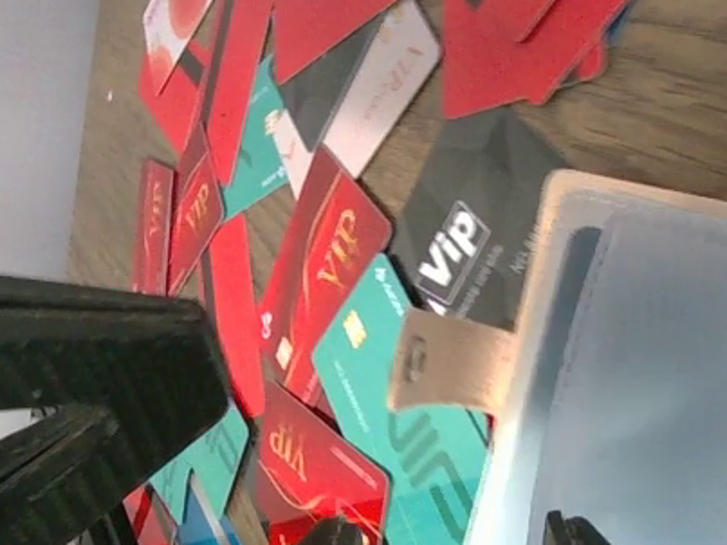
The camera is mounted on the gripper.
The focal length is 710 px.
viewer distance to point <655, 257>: 13 centimetres
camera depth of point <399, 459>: 21 centimetres
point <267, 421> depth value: 28 centimetres
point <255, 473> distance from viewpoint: 29 centimetres
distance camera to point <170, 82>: 38 centimetres
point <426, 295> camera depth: 20 centimetres
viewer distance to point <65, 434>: 10 centimetres
